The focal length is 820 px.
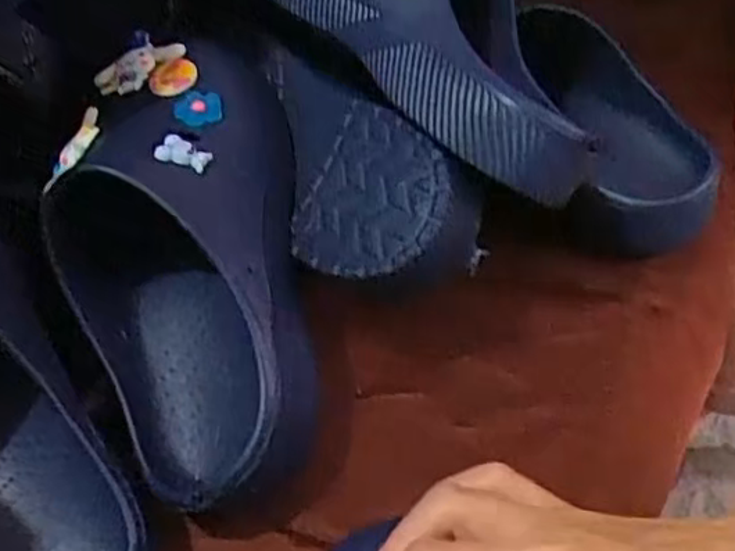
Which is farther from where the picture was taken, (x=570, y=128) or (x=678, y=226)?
(x=678, y=226)

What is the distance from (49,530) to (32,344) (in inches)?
3.41

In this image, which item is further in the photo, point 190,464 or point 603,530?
point 190,464

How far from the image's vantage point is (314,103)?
46.9 centimetres

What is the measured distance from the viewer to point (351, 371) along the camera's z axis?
18.10 inches

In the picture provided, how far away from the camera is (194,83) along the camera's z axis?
1.525 feet

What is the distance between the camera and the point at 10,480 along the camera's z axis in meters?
0.391

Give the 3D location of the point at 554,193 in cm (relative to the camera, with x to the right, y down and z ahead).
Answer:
(8.9, -3.9, 39.3)

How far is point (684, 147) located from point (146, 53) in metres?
0.336

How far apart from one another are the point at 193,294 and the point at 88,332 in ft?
0.185

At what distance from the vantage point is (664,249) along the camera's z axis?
0.501 meters

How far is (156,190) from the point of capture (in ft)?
1.291

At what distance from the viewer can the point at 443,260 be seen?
39.9 centimetres

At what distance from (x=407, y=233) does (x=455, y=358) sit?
101mm

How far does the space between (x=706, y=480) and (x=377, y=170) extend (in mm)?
890

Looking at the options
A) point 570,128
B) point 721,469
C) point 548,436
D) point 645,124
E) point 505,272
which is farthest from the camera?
point 721,469

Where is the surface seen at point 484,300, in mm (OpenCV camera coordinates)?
(68, 14, 477)

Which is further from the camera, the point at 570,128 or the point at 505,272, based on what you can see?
the point at 505,272

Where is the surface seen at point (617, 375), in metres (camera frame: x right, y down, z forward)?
(0.136, 0.054, 0.447)

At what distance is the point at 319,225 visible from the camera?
1.420 ft

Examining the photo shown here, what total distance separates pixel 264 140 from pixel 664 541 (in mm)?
296

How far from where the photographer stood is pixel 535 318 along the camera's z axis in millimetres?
471

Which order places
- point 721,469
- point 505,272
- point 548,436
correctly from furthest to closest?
point 721,469 → point 505,272 → point 548,436
